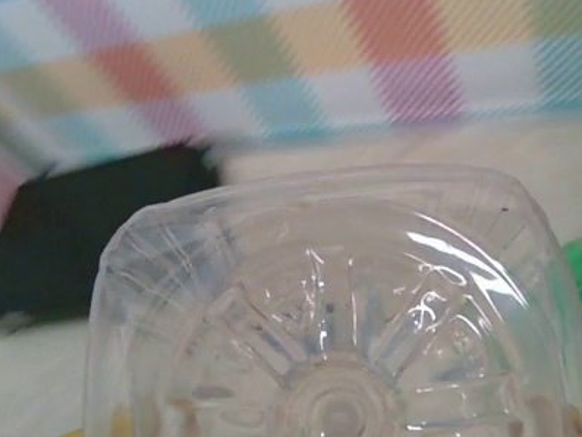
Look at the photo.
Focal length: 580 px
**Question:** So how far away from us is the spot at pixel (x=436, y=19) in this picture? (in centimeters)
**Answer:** Approximately 56 centimeters.

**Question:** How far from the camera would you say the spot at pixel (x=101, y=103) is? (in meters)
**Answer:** Estimated at 0.82 meters.

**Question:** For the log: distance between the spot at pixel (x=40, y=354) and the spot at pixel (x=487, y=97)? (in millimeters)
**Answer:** roughly 598 millimeters

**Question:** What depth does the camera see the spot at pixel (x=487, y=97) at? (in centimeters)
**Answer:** 62 centimeters or so.

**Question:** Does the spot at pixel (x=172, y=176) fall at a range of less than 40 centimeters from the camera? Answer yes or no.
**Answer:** No

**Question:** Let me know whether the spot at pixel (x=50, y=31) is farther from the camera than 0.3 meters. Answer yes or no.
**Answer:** Yes

